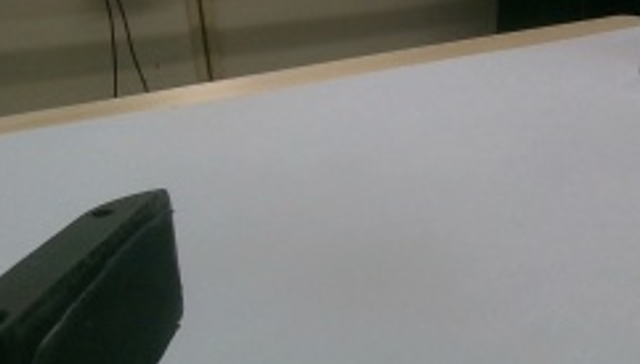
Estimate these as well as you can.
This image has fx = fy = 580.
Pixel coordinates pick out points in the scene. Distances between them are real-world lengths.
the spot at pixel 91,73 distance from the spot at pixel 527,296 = 1.37 metres.
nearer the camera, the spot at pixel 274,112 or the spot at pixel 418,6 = The spot at pixel 274,112.
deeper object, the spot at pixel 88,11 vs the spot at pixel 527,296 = The spot at pixel 88,11.
